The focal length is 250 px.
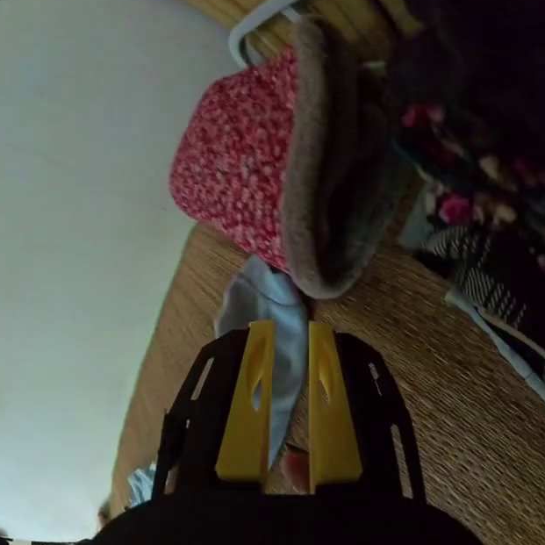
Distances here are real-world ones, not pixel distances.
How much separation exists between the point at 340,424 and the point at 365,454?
0.040ft

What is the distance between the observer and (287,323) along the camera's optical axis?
10.71 inches

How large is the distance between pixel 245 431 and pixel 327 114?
195 mm

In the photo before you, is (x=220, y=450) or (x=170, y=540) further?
(x=220, y=450)

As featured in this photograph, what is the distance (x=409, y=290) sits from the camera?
0.681 feet

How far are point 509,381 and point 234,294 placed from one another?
0.322m

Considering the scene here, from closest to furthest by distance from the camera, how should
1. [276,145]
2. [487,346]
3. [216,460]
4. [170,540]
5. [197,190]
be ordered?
[170,540]
[216,460]
[487,346]
[276,145]
[197,190]

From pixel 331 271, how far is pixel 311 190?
8.3 centimetres

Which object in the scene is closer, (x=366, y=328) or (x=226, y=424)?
(x=226, y=424)

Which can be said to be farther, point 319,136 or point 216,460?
point 319,136

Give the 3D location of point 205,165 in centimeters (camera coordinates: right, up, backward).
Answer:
(-8.2, 13.4, -29.3)

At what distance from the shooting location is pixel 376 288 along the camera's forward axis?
23.1cm

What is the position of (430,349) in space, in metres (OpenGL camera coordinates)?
(0.133, -0.059, -0.173)

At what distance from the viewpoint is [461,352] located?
0.510ft

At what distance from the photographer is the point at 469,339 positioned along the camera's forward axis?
155 mm

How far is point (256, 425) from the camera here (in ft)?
0.207

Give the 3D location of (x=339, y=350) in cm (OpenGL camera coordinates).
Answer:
(2.6, -3.0, -9.1)

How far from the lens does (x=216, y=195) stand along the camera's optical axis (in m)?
0.281

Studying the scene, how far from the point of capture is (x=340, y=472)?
1.90 inches

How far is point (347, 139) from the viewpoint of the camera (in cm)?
18.1

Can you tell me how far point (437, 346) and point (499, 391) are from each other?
0.066 meters

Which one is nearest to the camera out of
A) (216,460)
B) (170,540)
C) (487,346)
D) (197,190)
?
(170,540)

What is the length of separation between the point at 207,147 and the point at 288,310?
22.2cm
